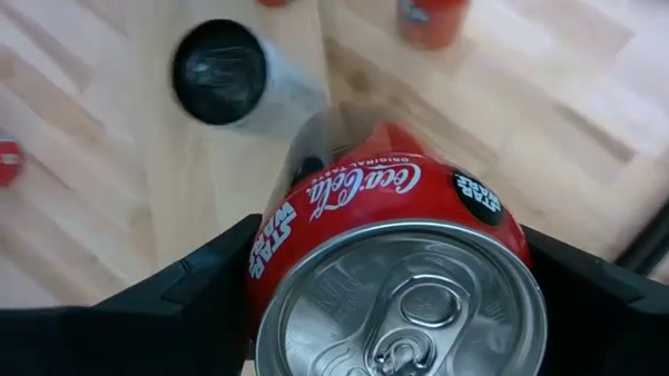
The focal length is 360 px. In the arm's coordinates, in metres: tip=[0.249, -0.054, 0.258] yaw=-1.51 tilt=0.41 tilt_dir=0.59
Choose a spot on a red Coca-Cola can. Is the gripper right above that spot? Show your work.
Red Coca-Cola can: pixel (389, 276)
Where the gripper would land: (389, 235)
Offset right in the image: about 0.005 m
Offset up in the image: about 0.001 m
Image right, in the arm's axes = (cos(yaw), sin(yaw)) = (cos(-1.51), sin(-1.51)) = (0.061, -0.998)
Image up, in the arm's axes = (-sin(yaw), cos(yaw)) = (0.998, 0.061)
Move = offset right * image right + offset up * image up = 0.005 * (0.061, -0.998) + 0.001 * (0.998, 0.061) = (0.001, -0.005) m
New position = tip + move = (0.249, -0.054) + (0.001, -0.005) = (0.250, -0.059) m
Distance to move = sqrt(0.001^2 + (-0.005)^2) = 0.005 m
Lined up (within 0.02 m)? 0.005 < 0.02, so yes
